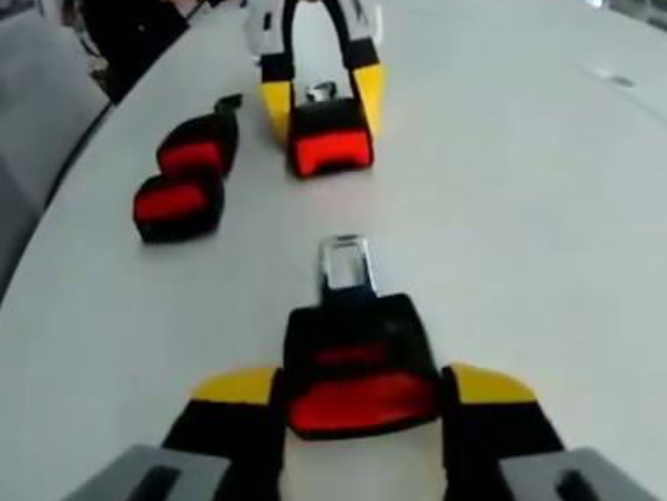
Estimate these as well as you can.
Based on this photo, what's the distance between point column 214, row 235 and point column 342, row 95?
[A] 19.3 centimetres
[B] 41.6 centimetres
A
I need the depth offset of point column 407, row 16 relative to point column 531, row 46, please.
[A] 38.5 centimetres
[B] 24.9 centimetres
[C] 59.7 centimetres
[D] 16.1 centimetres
D
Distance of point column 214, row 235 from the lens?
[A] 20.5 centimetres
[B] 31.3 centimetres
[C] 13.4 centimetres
A
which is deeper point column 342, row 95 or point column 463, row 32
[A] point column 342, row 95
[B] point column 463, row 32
B
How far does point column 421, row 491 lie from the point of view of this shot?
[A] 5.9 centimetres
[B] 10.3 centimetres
B
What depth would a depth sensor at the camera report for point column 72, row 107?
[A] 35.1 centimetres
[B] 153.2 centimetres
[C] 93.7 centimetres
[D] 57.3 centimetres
A
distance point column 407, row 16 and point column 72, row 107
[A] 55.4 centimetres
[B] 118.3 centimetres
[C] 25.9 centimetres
A
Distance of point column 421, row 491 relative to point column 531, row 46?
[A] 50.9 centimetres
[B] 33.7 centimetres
A
